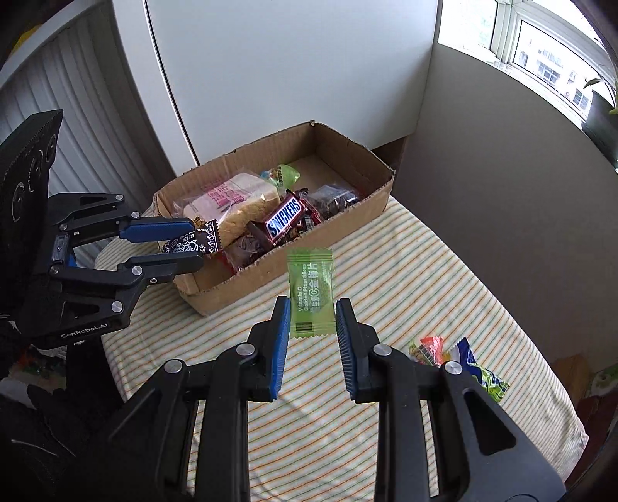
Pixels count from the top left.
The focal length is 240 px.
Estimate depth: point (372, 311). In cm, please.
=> Approximately 22.9 centimeters.
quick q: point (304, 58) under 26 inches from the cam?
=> Yes.
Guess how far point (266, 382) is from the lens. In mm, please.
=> Approximately 66 millimeters.
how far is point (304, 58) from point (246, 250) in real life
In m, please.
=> Approximately 0.322 meters.
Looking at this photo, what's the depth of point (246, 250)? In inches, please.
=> Approximately 8.7 inches.
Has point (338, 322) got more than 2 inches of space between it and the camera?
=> Yes.
